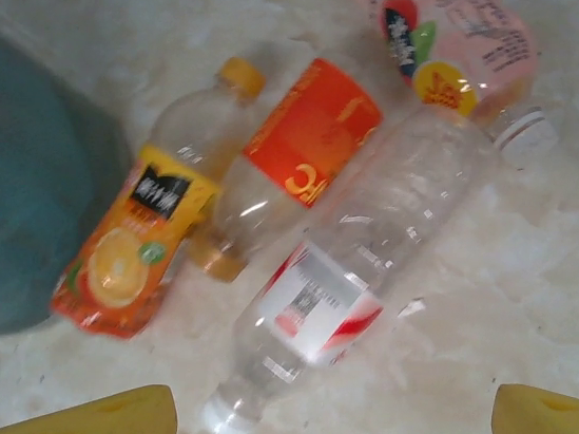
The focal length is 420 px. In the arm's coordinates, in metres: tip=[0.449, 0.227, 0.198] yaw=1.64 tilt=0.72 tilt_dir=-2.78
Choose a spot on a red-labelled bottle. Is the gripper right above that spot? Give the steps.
Red-labelled bottle: at (298, 138)
Going straight down, the gripper lands at: (399, 366)
Error right in the image ≈ -0.048 m
Error up in the image ≈ 0.131 m
Image right, in the arm's axes = (cos(yaw), sin(yaw)) = (cos(1.64), sin(1.64)) = (-0.069, 0.998)
Image up, in the arm's axes = (-sin(yaw), cos(yaw)) = (-0.998, -0.069)
Move = error right × image right + error up × image up = -0.048 × (-0.069, 0.998) + 0.131 × (-0.998, -0.069) = (-0.127, -0.057) m
Goal = tip + move = (0.449, 0.227) + (-0.127, -0.057) = (0.322, 0.170) m
Length of the move = √((-0.127)² + (-0.057)²) = 0.139 m
Lined up (within 0.02 m)? 0.139 ≥ 0.02, so no
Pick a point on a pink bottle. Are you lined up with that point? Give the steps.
Pink bottle: at (457, 43)
Going straight down, the gripper lands at: (399, 366)
Error right in the image ≈ 0.044 m
Error up in the image ≈ 0.172 m
Image right, in the arm's axes = (cos(yaw), sin(yaw)) = (cos(1.64), sin(1.64)) = (-0.069, 0.998)
Image up, in the arm's axes = (-sin(yaw), cos(yaw)) = (-0.998, -0.069)
Move = error right × image right + error up × image up = 0.044 × (-0.069, 0.998) + 0.172 × (-0.998, -0.069) = (-0.175, 0.032) m
Goal = tip + move = (0.449, 0.227) + (-0.175, 0.032) = (0.274, 0.259) m
Length of the move = √((-0.175)² + 0.032²) = 0.178 m
Lined up (within 0.02 m)? 0.178 ≥ 0.02, so no
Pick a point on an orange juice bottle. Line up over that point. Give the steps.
Orange juice bottle: at (141, 239)
Going straight down, the gripper lands at: (399, 366)
Error right in the image ≈ -0.153 m
Error up in the image ≈ 0.079 m
Image right, in the arm's axes = (cos(yaw), sin(yaw)) = (cos(1.64), sin(1.64)) = (-0.069, 0.998)
Image up, in the arm's axes = (-sin(yaw), cos(yaw)) = (-0.998, -0.069)
Move = error right × image right + error up × image up = -0.153 × (-0.069, 0.998) + 0.079 × (-0.998, -0.069) = (-0.068, -0.158) m
Goal = tip + move = (0.449, 0.227) + (-0.068, -0.158) = (0.381, 0.069) m
Length of the move = √((-0.068)² + (-0.158)²) = 0.172 m
Lined up to begin with (within 0.02 m)? 0.172 ≥ 0.02, so no
